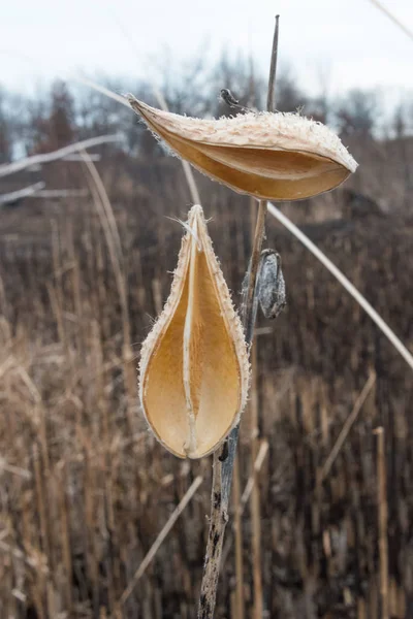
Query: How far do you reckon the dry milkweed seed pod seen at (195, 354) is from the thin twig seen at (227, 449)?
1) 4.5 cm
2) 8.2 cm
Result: 1
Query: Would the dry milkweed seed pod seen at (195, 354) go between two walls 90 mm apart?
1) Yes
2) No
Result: 1
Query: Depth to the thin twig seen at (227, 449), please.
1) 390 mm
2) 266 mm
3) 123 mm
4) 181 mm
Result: 1
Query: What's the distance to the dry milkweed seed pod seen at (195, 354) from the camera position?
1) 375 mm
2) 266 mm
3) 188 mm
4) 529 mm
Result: 1
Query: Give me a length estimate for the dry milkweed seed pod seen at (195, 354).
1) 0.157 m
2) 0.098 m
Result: 2
